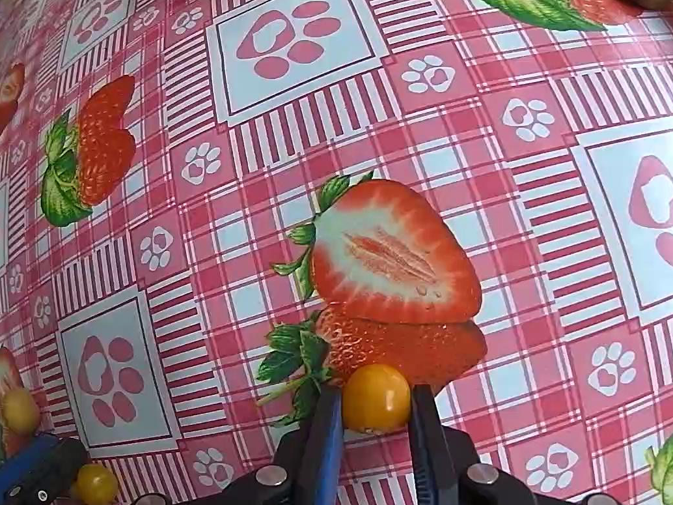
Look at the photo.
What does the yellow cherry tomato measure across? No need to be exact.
The yellow cherry tomato is roughly 19 mm across.
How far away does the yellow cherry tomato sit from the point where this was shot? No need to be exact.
The depth of the yellow cherry tomato is 108 mm.
